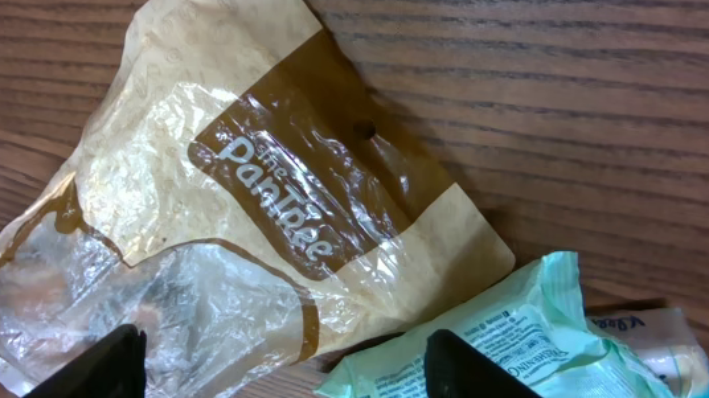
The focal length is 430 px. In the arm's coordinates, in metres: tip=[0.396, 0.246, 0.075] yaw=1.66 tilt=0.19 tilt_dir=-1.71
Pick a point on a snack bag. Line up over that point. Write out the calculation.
Snack bag: at (249, 222)
Where the gripper would land: (328, 228)
Offset right in the image ≈ -0.028 m
Offset up in the image ≈ 0.001 m
Image right, in the arm's axes = (cos(yaw), sin(yaw)) = (cos(1.66), sin(1.66)) = (-0.089, 0.996)
Image up, in the arm's axes = (-sin(yaw), cos(yaw)) = (-0.996, -0.089)
Move = offset right × image right + offset up × image up = -0.028 × (-0.089, 0.996) + 0.001 × (-0.996, -0.089) = (0.001, -0.028) m
Goal = tip + move = (0.396, 0.246) + (0.001, -0.028) = (0.397, 0.218) m
Distance to move = √(0.001² + (-0.028)²) = 0.028 m
Already lined up (within 0.02 m)? 0.028 ≥ 0.02, so no
